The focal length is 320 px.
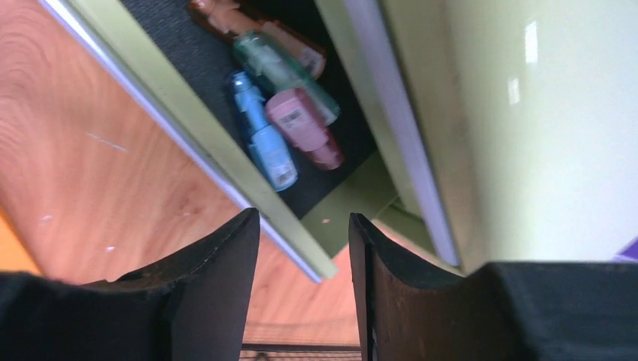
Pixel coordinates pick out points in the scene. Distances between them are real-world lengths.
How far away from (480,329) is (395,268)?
0.04m

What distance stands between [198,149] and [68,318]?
4.06 inches

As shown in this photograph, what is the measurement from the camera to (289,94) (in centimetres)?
18.8

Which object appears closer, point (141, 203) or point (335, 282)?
point (141, 203)

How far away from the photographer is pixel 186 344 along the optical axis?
7.0 cm

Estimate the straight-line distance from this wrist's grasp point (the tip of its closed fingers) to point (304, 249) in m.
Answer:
0.06

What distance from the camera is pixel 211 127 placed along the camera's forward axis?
13.8cm

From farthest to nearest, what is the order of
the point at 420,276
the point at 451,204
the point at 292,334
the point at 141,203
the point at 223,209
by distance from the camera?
the point at 292,334, the point at 223,209, the point at 141,203, the point at 451,204, the point at 420,276

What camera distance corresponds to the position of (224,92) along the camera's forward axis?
0.20 m

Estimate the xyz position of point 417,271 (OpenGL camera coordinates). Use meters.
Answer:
(0.025, -0.022, -0.077)

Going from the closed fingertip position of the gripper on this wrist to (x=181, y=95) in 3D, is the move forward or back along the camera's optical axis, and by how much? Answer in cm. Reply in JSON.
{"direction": "back", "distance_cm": 2.3}

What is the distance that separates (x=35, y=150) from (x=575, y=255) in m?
0.28

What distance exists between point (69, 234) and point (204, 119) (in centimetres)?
13.0

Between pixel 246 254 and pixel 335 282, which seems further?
pixel 335 282

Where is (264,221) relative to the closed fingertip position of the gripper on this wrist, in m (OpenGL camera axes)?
(-0.022, -0.006, -0.030)

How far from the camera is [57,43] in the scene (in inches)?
6.22

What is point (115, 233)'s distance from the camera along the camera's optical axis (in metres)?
0.21

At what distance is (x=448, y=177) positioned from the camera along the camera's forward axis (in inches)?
5.15

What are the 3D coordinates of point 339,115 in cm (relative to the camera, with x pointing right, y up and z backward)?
(1.9, 4.9, -24.9)

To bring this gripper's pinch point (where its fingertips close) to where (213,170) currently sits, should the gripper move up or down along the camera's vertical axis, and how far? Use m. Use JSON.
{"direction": "up", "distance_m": 0.022}

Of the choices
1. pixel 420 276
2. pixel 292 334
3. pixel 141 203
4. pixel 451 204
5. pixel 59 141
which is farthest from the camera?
pixel 292 334

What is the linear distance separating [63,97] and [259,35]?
0.11m

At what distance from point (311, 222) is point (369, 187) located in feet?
0.18

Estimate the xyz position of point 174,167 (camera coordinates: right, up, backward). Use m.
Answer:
(-0.093, 0.007, -0.213)

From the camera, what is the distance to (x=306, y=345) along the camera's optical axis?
375 millimetres

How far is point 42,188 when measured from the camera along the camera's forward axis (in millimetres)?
176

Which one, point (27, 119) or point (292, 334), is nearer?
point (27, 119)
